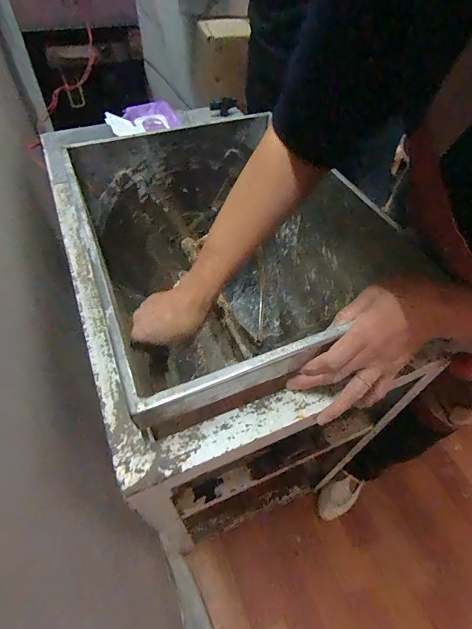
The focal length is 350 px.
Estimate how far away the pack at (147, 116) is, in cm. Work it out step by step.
Edges: (108, 125), (175, 112)
Actual size ≈ 13.6 cm
Size in the image = √((175 - 108)² + (125 - 112)²) = 68 px
Distance from the camera = focal length · actual size / size in the image = 350 · 13.6 / 68 = 70.0 cm
